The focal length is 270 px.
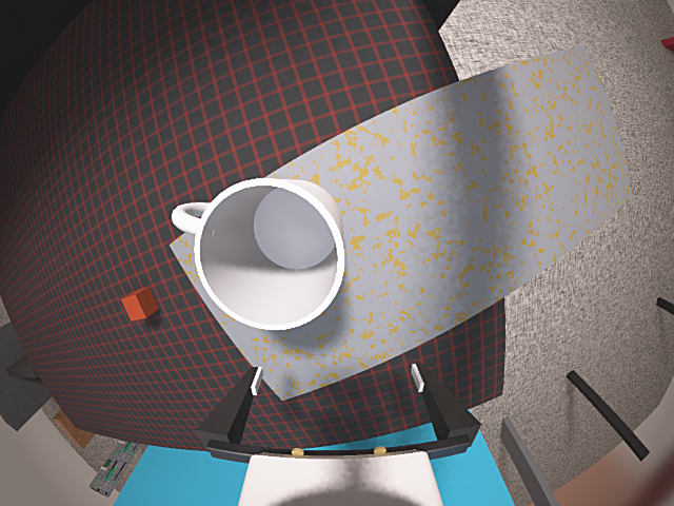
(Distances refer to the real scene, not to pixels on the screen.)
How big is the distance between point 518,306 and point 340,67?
1.248 meters

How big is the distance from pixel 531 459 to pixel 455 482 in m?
1.215

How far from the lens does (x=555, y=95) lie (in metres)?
0.176

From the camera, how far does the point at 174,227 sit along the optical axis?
0.217 meters

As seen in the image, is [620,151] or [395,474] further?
[620,151]

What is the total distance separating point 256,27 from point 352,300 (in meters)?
0.258

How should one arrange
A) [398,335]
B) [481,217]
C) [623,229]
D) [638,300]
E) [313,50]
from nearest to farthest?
[313,50] < [481,217] < [398,335] < [623,229] < [638,300]

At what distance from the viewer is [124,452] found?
94.7cm

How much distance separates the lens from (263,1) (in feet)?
0.533

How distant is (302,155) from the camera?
0.658 feet

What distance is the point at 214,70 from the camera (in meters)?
0.181

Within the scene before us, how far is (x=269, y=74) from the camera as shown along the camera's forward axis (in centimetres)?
18.3

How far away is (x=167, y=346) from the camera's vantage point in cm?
25.1

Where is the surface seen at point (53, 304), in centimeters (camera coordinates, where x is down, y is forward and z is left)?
(7.9, 24.7, 44.1)

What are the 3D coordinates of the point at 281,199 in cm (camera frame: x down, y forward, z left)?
(-4.2, 20.6, 4.3)

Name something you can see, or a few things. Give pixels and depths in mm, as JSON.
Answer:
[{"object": "block", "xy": [140, 304], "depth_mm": 212}, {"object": "mug", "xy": [268, 250], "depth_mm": 216}]

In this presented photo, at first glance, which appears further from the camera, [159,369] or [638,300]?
[638,300]

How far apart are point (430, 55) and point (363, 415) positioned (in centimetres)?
36.8
